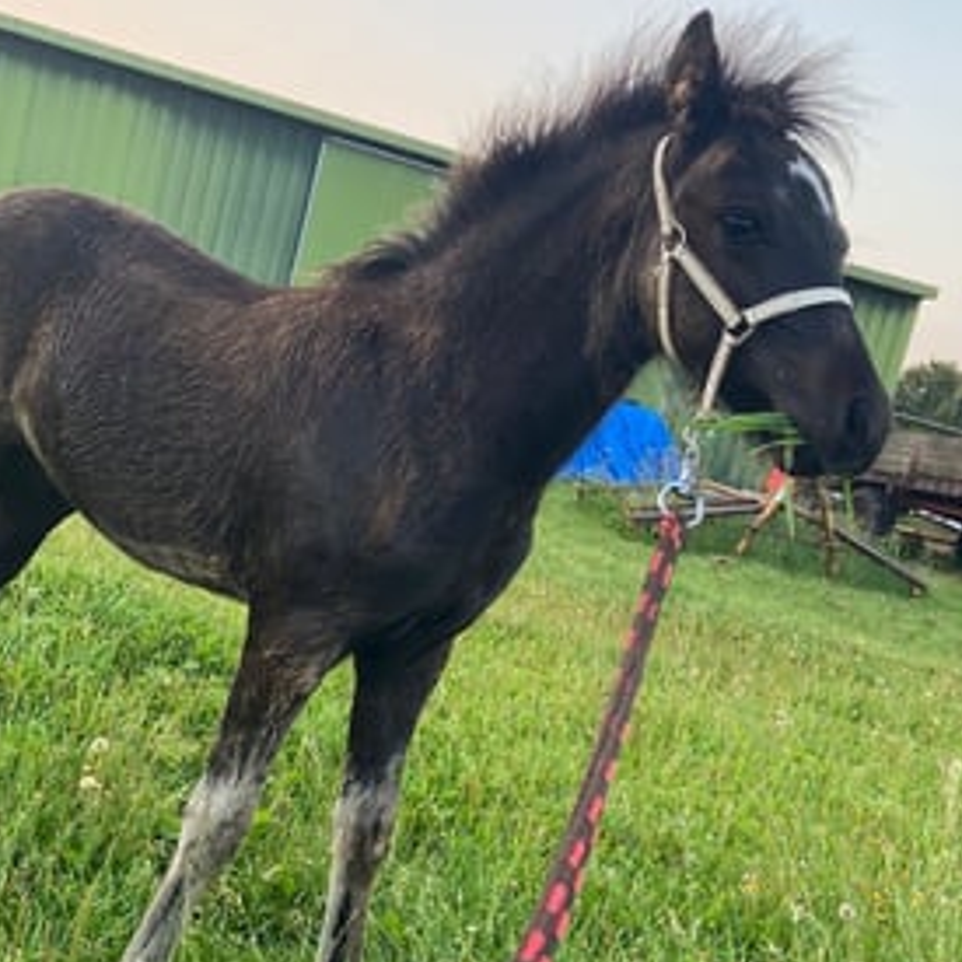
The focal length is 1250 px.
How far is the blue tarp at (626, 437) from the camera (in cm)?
385.5
